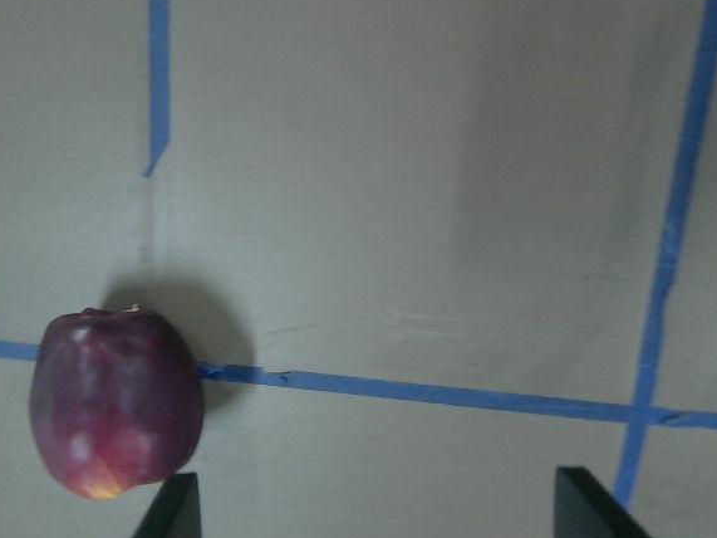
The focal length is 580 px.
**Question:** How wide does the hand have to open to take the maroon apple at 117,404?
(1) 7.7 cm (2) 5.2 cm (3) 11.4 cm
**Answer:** 1

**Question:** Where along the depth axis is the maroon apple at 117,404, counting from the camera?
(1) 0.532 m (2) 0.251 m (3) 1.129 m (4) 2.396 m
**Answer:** 2

